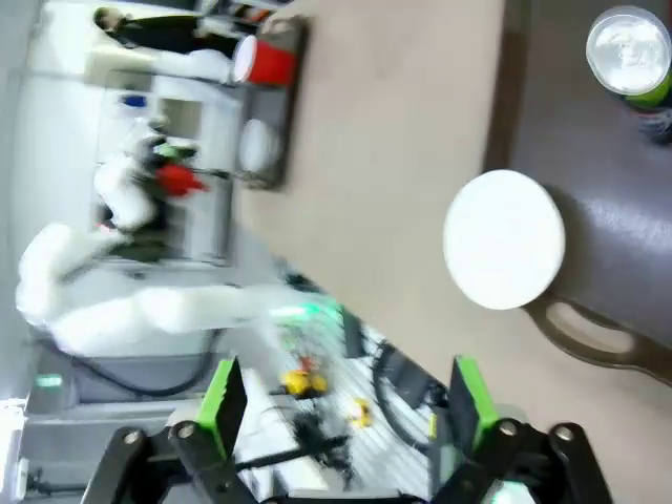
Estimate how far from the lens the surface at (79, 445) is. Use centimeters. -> About 249.5 cm from the camera.
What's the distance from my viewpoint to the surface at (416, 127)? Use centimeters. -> Estimated at 45.2 cm.
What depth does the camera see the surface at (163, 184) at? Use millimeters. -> Looks like 3773 mm.
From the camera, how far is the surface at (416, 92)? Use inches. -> That's 17.6 in.
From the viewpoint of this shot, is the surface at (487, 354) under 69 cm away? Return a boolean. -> True
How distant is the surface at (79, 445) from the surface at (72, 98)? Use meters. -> Somewhere around 3.258 m.
